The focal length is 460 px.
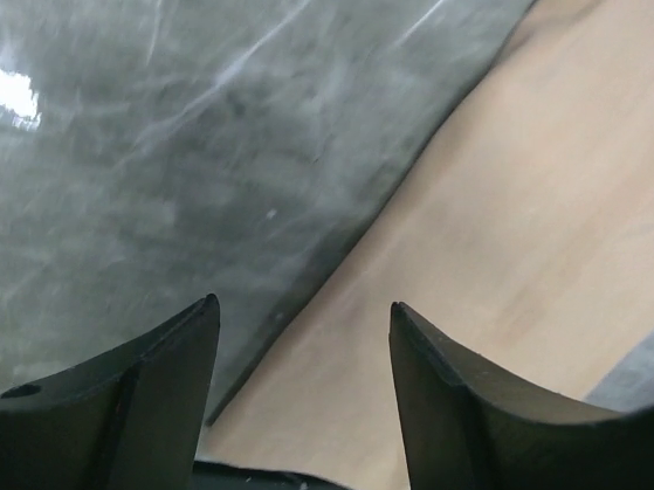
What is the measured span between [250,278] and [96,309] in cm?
5.4

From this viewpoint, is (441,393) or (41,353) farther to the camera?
(41,353)

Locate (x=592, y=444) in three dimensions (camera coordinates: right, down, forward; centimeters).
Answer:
(2.5, 1.9, 4.3)

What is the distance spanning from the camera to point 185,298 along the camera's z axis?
0.538 ft

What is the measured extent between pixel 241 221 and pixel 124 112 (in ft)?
0.164

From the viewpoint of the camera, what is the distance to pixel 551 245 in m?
0.222

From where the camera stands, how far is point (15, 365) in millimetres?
152

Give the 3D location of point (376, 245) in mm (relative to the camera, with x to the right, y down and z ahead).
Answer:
(20, 0, 183)

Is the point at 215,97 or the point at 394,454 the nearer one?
the point at 215,97

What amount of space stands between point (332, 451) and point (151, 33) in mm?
203

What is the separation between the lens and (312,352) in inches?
7.76

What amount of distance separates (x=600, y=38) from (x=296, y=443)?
218 millimetres

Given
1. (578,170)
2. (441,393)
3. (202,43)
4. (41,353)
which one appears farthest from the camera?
(578,170)

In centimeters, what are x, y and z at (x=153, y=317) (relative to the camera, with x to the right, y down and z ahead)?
(-6.2, 2.6, 16.3)

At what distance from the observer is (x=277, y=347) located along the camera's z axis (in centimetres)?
18.9

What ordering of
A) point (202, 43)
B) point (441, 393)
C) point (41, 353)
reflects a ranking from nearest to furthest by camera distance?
point (441, 393) → point (202, 43) → point (41, 353)

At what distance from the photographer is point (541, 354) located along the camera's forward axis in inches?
10.28

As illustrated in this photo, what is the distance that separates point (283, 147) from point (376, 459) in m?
0.181

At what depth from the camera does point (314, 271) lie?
17.9 centimetres

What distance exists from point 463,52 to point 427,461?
0.437 ft

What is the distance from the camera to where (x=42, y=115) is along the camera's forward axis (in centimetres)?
12.4

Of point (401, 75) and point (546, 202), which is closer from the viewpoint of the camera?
point (401, 75)

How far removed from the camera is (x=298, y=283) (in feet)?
0.588
